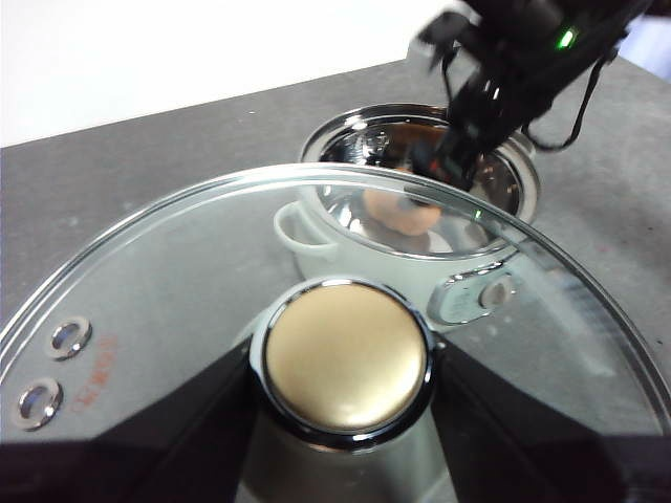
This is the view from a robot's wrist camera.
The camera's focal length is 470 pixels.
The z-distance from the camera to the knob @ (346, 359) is 4.1 in.
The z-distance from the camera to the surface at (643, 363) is 6.4 in.
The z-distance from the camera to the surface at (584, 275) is 7.1 in.
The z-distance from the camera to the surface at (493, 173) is 20.7 in.
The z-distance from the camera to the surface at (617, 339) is 6.7 in.
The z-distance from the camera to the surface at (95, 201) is 24.3 in.
